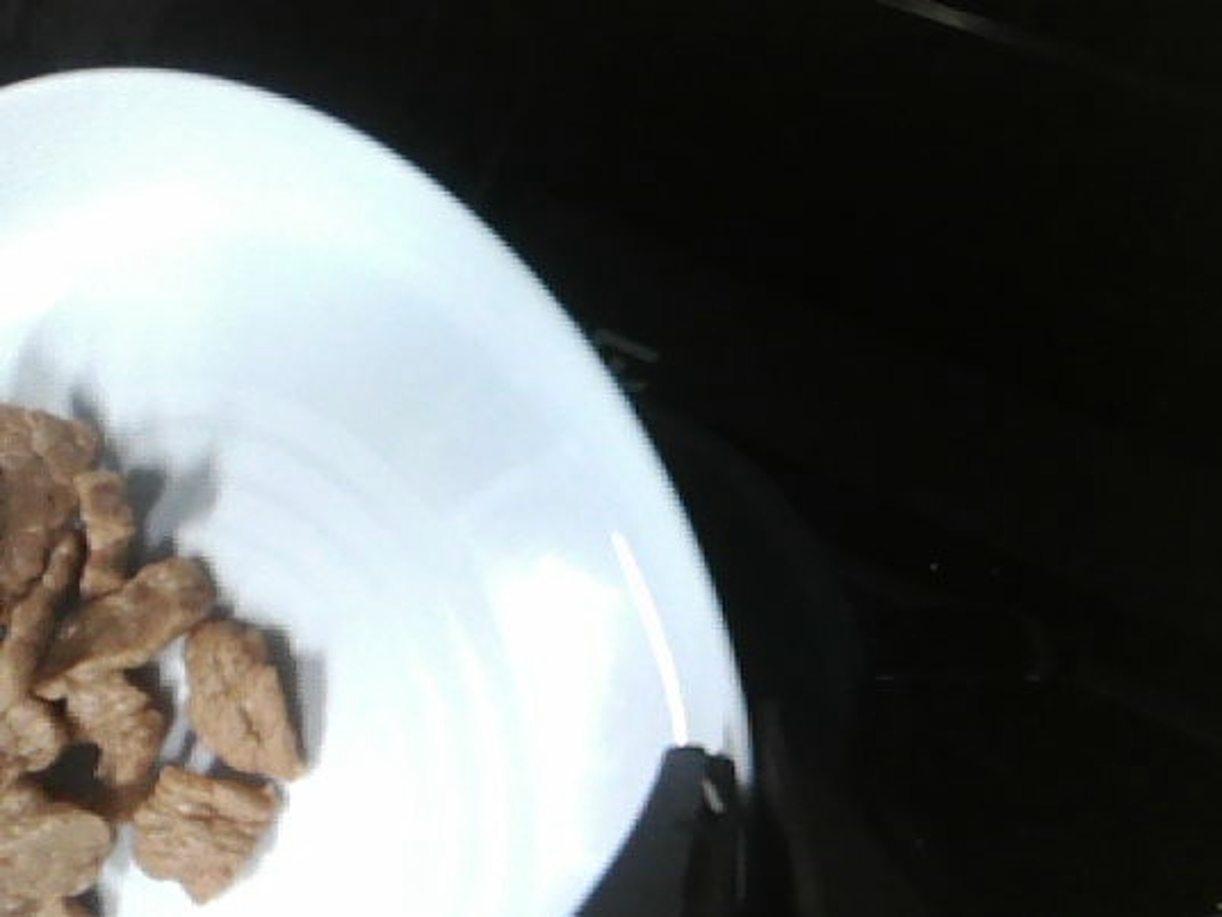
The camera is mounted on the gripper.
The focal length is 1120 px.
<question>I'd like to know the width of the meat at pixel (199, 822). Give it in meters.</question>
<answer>0.014</answer>
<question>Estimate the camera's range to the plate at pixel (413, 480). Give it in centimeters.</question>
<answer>13.1</answer>
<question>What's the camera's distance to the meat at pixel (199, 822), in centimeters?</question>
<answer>14.0</answer>
